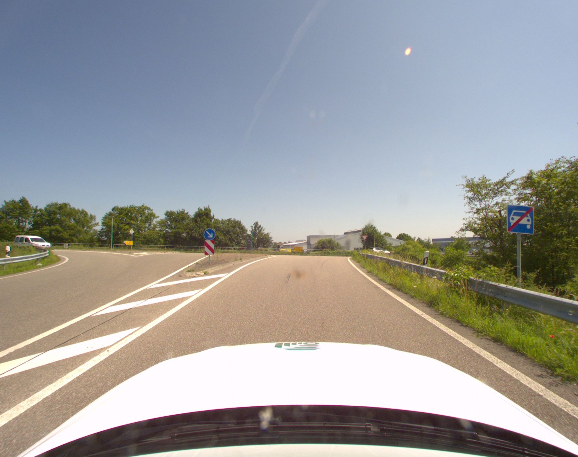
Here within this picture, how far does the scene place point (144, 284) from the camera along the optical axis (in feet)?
30.4

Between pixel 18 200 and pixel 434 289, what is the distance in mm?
70854

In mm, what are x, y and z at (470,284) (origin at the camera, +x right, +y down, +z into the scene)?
(4126, 1267, 6114)

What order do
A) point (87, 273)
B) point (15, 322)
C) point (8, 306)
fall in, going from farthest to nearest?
point (87, 273), point (8, 306), point (15, 322)

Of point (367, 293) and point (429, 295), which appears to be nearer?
point (429, 295)

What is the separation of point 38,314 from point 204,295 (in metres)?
3.32

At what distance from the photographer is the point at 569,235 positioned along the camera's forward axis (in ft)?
30.5

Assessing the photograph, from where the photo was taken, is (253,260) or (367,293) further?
(253,260)

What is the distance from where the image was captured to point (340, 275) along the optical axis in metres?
11.7

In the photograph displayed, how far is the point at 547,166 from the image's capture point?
34.3 ft

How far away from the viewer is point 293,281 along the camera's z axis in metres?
9.78

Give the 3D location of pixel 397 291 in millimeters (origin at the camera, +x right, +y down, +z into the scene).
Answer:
(3239, 1873, 8058)

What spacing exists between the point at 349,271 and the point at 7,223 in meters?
64.0

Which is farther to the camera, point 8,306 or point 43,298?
point 43,298

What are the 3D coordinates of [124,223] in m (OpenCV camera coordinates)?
(-31.38, -0.75, 52.80)

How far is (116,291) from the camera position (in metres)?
8.11

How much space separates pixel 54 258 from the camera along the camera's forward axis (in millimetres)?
19866

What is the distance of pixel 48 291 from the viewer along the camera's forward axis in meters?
8.32

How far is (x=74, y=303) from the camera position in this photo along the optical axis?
6590mm

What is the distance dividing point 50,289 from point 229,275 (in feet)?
18.6

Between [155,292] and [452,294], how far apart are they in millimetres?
7718

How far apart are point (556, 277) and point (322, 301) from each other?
838cm

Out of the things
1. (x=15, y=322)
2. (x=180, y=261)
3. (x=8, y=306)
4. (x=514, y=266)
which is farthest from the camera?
(x=180, y=261)
